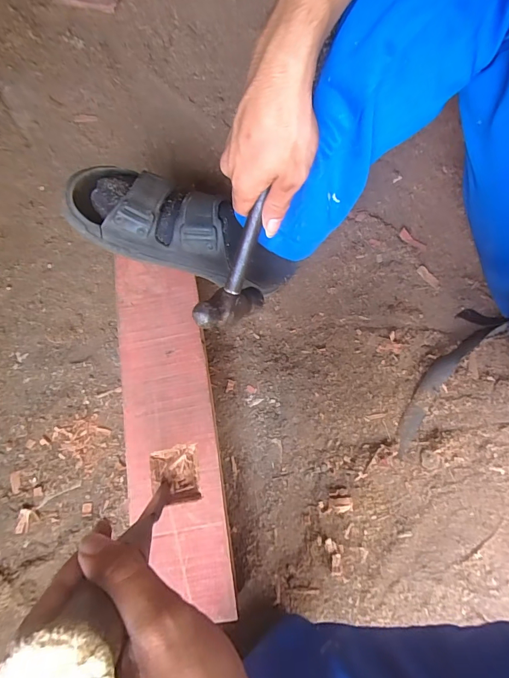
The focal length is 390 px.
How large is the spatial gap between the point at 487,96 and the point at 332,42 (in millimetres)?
139

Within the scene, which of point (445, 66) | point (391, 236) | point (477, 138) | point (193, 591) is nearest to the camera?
point (445, 66)

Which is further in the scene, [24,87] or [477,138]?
[24,87]

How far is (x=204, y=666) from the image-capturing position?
0.193 meters

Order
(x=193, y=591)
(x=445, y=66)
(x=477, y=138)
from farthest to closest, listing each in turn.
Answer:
1. (x=193, y=591)
2. (x=477, y=138)
3. (x=445, y=66)

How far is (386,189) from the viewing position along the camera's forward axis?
550 mm

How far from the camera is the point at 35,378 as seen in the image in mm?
497

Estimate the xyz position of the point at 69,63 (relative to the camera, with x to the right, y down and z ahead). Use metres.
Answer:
(-0.303, -0.454, 0.584)

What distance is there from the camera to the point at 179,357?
0.448 metres

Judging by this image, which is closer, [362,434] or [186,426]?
[186,426]

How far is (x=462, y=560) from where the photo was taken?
0.453 meters

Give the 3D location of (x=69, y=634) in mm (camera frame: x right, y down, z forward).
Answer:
(-71, 112, 168)

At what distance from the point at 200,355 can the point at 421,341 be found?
28.3 centimetres

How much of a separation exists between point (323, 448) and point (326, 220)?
265mm

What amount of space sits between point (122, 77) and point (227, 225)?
40.4 cm

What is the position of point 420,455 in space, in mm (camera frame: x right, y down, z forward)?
(194, 131, 472)

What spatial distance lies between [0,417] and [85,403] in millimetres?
100

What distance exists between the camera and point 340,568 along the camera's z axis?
451 mm

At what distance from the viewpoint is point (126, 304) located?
18.27 inches

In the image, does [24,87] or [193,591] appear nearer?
[193,591]

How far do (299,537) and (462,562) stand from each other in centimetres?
17.6

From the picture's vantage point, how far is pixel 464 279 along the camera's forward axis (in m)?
0.520

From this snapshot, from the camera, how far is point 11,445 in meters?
0.484
